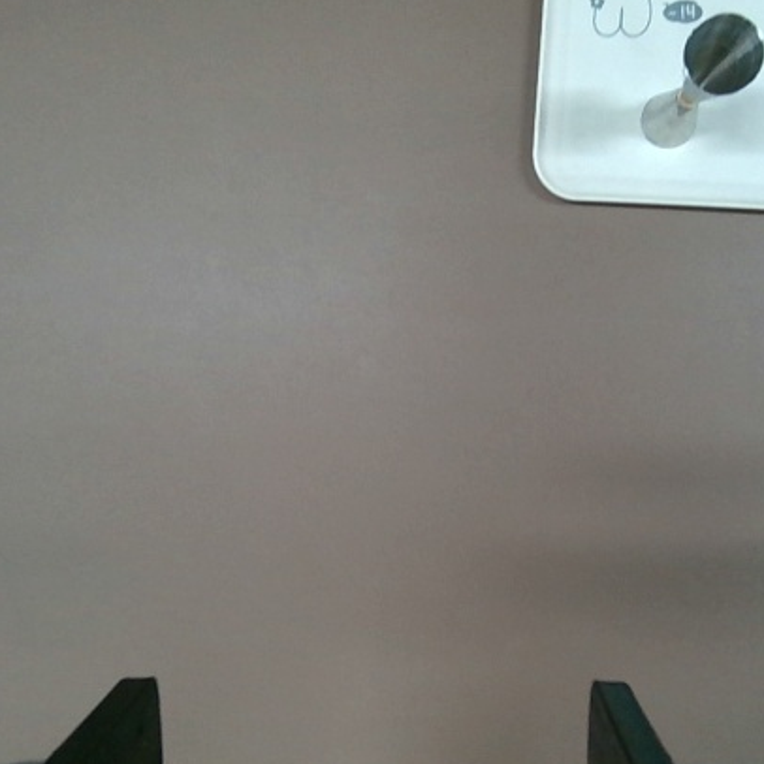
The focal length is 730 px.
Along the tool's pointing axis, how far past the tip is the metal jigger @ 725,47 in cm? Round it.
27 cm or so.
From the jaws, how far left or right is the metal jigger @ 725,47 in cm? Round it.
About 18 cm to the right.
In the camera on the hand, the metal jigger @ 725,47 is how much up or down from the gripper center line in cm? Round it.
Roughly 27 cm up.
